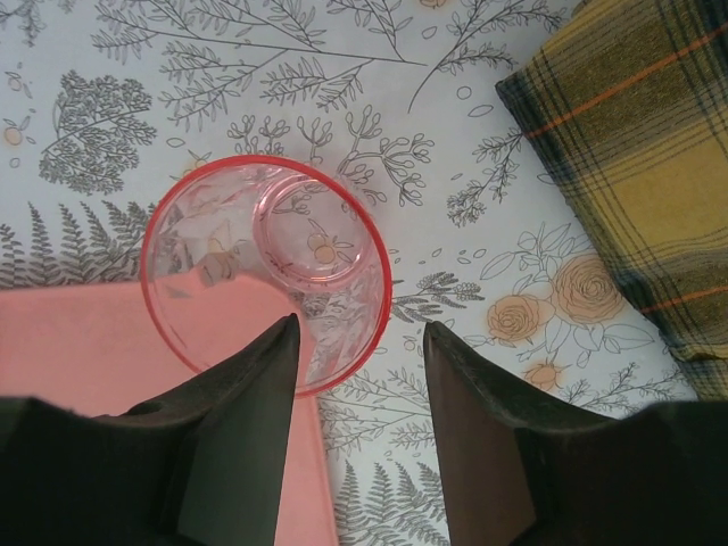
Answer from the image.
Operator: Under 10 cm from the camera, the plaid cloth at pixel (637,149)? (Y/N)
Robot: N.
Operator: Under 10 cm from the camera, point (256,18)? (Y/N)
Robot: N.
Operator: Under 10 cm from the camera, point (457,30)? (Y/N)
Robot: N.
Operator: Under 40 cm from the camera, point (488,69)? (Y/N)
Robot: Y.
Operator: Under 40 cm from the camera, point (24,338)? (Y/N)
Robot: Y.
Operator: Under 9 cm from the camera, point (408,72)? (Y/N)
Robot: N.
